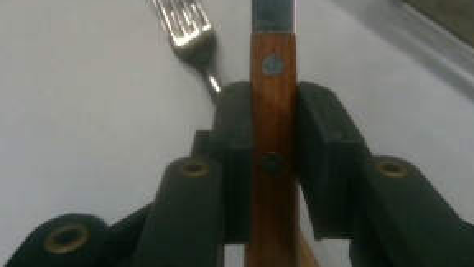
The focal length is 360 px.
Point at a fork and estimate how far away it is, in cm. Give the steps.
Pixel: (178, 14)
Edge pixels: (166, 37), (207, 17)
Span in pixels = sqrt((207 - 166)^2 + (37 - 17)^2) = 46 px
Actual span ≈ 2.5 cm
Depth = focal length * actual span / span in pixels = 360 * 2.5 / 46 = 19.6 cm
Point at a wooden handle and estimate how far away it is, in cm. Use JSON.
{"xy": [272, 104], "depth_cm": 8.7}
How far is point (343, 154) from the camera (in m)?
0.069
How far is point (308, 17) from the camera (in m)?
0.193
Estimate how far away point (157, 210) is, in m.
0.057
